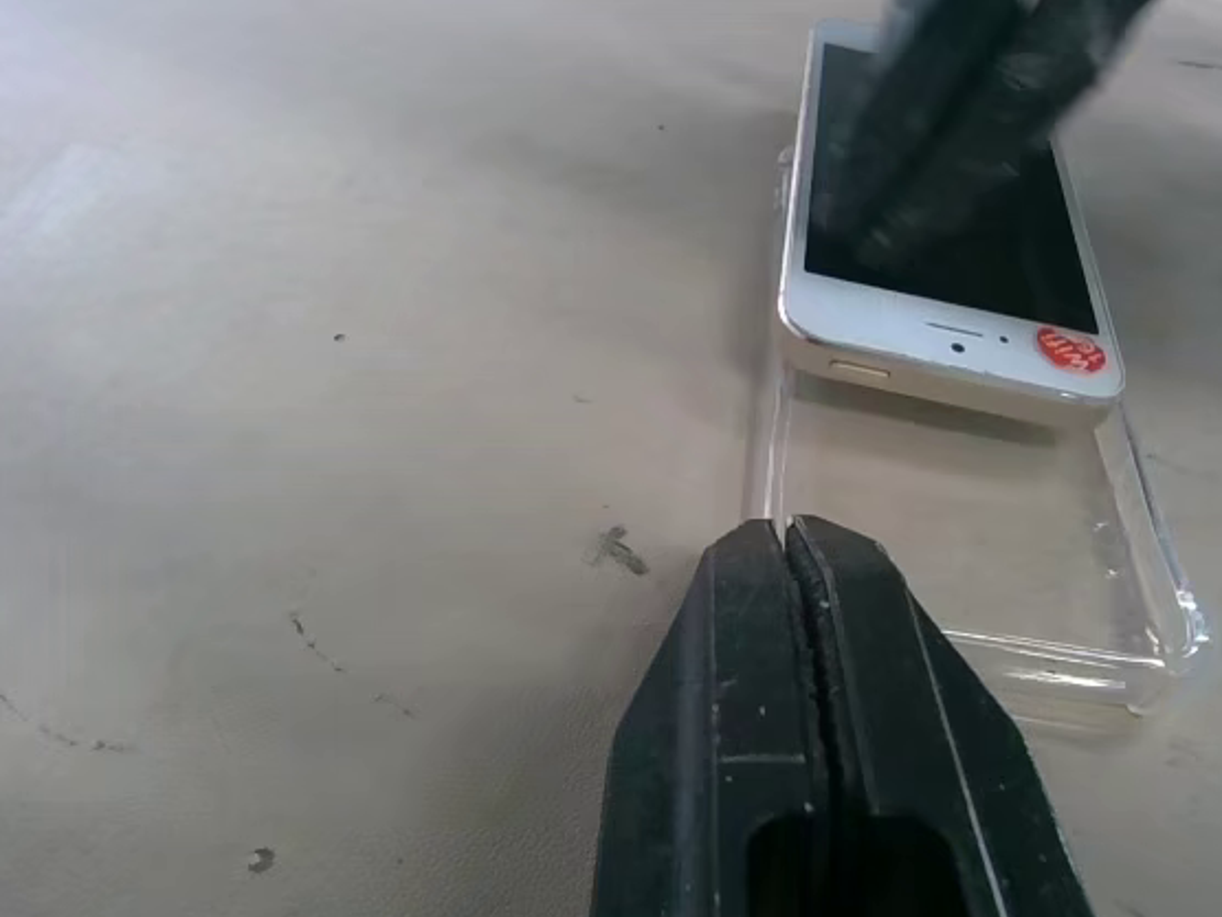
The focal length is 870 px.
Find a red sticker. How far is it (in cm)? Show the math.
Pixel: (1069, 350)
Opposite edges: (1037, 342), (1106, 359)
Apparent size = √((1106 − 1037)² + (359 − 342)²) = 71 px
Real size ≈ 1.1 cm
Distance = focal length × real size ÷ apparent size = 870 × 1.1 ÷ 71 = 13.5 cm
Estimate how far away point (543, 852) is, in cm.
8.5
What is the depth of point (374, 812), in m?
0.09
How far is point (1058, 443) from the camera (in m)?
0.13
